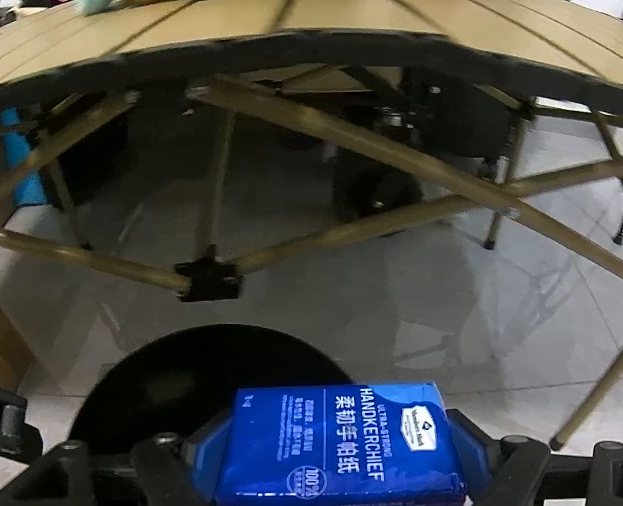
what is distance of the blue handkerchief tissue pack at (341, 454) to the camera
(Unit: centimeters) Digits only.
10.6
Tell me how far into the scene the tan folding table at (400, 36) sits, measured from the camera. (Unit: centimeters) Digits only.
12.4
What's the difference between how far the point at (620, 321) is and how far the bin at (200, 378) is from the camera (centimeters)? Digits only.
31.3
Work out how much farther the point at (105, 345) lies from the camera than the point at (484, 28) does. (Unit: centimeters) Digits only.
49.0
